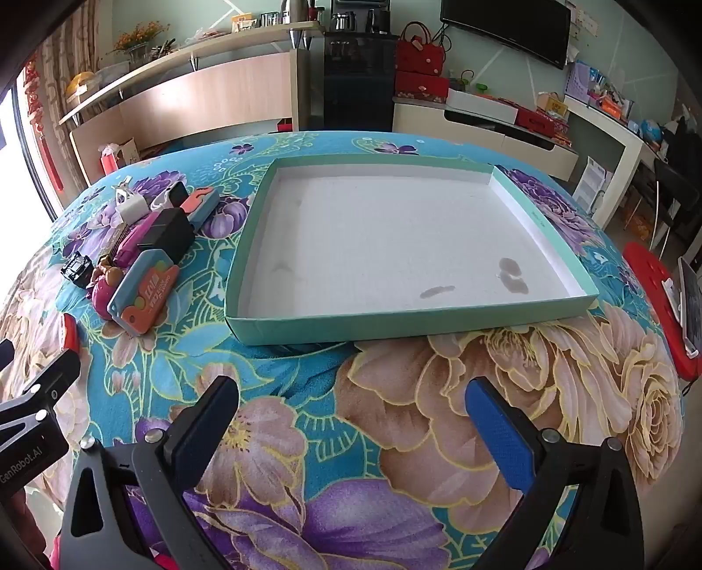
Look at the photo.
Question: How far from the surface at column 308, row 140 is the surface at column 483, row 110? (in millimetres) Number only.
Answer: 1291

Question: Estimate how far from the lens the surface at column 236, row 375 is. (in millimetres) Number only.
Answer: 150

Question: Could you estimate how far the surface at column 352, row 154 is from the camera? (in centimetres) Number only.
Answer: 28.5

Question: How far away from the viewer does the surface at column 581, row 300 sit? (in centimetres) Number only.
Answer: 15.6

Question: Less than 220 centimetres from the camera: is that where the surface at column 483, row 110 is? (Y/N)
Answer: Y.

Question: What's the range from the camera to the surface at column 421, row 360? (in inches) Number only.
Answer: 6.3

